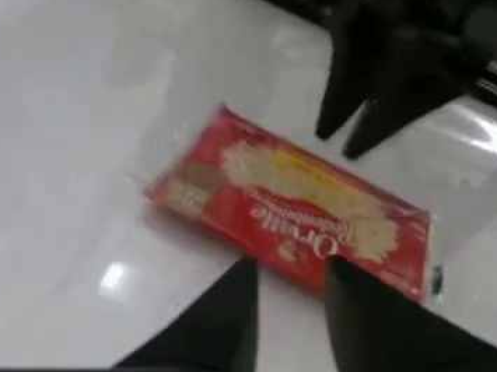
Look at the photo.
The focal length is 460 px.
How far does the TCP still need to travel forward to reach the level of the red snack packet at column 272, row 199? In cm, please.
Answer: Measured along the approach axis, the fingertips are short of the red snack packet at column 272, row 199 by 14.5 cm.
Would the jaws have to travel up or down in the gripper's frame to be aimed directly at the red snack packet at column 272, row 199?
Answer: In the gripper's frame, the vertical direction toward the red snack packet at column 272, row 199 is down.
